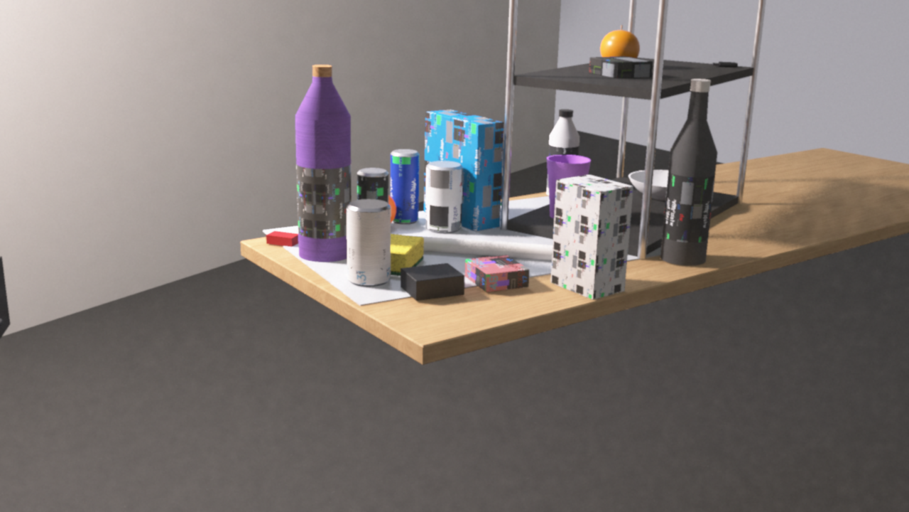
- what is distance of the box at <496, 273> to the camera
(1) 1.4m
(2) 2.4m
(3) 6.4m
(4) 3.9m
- 1
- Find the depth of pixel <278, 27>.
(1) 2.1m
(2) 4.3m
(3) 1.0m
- 2
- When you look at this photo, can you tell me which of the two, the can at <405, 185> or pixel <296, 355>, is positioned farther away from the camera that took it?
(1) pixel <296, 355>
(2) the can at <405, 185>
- 1
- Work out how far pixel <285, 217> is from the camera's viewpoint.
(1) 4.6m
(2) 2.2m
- 1
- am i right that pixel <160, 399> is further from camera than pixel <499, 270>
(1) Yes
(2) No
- 1
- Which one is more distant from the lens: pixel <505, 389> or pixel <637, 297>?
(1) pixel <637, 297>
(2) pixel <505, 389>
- 2
